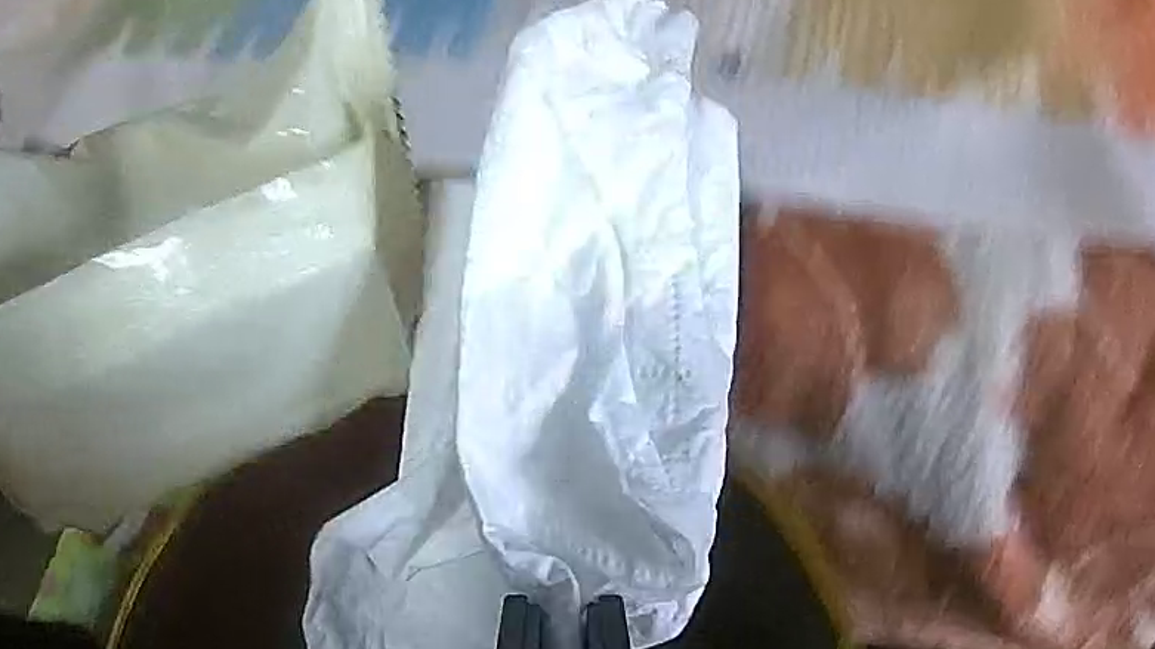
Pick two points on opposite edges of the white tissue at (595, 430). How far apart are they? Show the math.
Actual span ≈ 4.7 cm
Edges: (413, 366), (724, 476)
Span in the image = √((724 - 413)² + (476 - 366)²) = 330 px
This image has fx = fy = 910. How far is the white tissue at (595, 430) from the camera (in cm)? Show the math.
Distance from the camera = focal length × actual span / span in the image = 910 × 4.7 / 330 = 13.0 cm
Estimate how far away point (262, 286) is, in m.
0.127
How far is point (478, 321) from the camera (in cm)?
12.1
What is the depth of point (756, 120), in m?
0.250
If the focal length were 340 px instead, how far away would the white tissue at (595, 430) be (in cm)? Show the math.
Distance from the camera = focal length × actual span / span in the image = 340 × 4.7 / 330 = 4.8 cm
